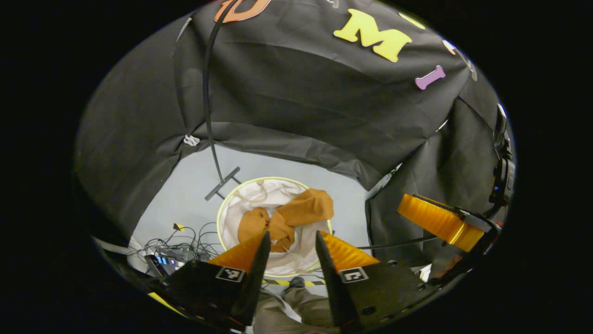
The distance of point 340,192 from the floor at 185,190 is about 1.121 meters.
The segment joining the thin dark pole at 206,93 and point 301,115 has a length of 0.516 meters.
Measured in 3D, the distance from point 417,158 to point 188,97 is 1.420 meters.
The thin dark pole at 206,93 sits 0.318 meters from the camera.
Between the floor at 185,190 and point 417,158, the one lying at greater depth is the floor at 185,190.
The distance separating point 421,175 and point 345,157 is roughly 0.556 meters.
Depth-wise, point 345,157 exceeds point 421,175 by 0.379 meters.
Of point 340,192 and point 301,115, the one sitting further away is point 340,192.
